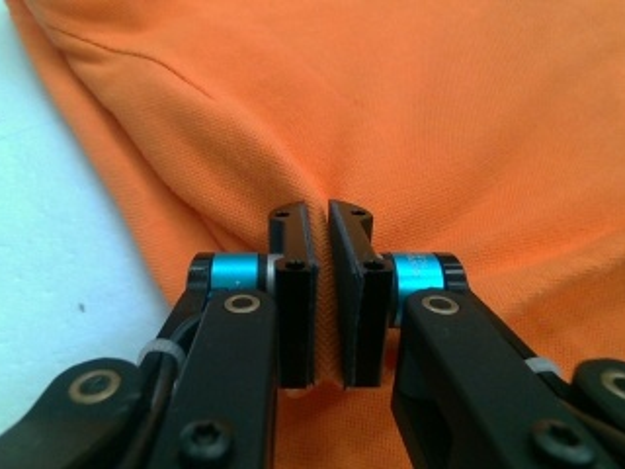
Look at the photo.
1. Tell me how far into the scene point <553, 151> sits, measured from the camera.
Looks like 168 millimetres.
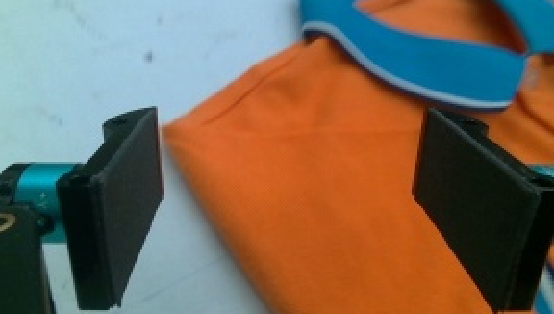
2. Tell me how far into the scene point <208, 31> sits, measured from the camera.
Looks like 237 millimetres.
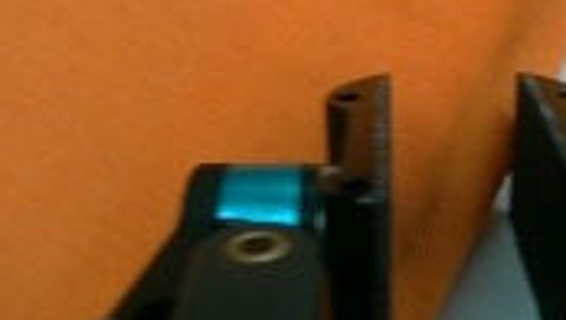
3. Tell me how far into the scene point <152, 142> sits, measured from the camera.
Looks like 128 millimetres.
